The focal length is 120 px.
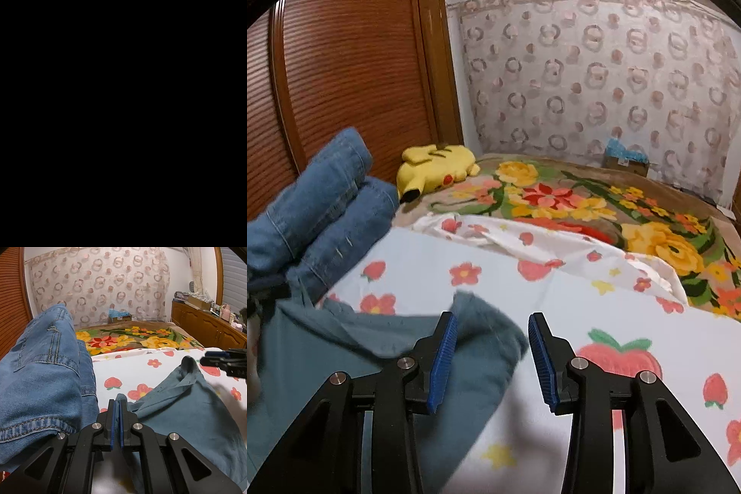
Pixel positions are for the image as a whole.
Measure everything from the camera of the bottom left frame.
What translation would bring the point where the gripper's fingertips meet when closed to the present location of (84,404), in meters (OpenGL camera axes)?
(-0.042, -0.002, -0.008)

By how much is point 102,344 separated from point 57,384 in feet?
2.920

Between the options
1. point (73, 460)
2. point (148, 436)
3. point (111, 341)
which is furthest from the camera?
point (111, 341)

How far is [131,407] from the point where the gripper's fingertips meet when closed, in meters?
0.059

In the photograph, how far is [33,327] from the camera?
0.494 feet

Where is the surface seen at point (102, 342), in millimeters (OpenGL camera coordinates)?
(-175, 242, -971)

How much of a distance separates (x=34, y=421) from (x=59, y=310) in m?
0.181

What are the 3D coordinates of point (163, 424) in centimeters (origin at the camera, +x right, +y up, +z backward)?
(6.0, -7.9, -15.4)

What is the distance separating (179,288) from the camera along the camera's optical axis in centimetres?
160.2

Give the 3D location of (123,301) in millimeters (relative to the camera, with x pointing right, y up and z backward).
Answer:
(10, 1127, -1702)

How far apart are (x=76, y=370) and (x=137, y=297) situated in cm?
199.8

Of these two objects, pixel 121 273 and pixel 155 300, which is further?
pixel 155 300

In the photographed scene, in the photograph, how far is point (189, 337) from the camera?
108.9 centimetres

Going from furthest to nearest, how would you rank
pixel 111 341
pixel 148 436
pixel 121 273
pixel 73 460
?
pixel 121 273 → pixel 111 341 → pixel 148 436 → pixel 73 460

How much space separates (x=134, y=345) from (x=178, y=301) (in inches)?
60.20

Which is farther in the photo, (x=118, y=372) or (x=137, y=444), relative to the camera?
(x=118, y=372)

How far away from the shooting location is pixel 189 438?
0.131 meters

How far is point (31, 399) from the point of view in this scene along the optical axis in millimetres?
65

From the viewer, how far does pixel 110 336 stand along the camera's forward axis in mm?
1046

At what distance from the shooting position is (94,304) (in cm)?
163.0

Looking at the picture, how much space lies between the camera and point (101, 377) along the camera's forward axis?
0.247 metres

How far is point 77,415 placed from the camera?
0.090 meters

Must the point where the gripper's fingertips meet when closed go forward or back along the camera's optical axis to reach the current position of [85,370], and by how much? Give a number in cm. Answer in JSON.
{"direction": "forward", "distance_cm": 5.0}

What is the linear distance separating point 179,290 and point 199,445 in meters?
2.377

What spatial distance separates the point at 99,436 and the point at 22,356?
0.164 meters

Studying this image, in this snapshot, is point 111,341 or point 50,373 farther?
point 111,341

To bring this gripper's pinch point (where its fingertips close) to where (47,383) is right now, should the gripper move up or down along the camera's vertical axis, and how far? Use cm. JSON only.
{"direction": "up", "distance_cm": 2.9}
